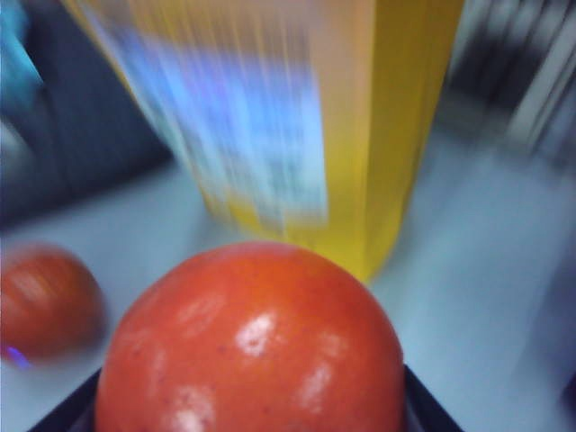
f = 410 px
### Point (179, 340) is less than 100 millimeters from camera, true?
Yes.

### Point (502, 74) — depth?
Approximately 36.2 centimeters.

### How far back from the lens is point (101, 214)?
Approximately 38.0 centimeters.

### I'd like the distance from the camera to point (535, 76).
Approximately 35.2 centimeters.

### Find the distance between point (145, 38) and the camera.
Approximately 15.8 centimeters.

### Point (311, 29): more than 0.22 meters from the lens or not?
No.

